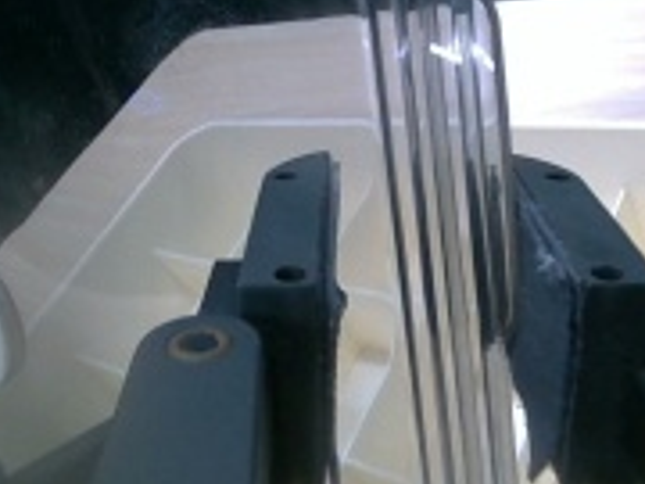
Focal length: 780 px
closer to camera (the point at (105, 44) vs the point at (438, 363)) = point at (438, 363)
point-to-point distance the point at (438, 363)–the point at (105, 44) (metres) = 0.114
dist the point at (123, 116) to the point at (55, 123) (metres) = 0.023
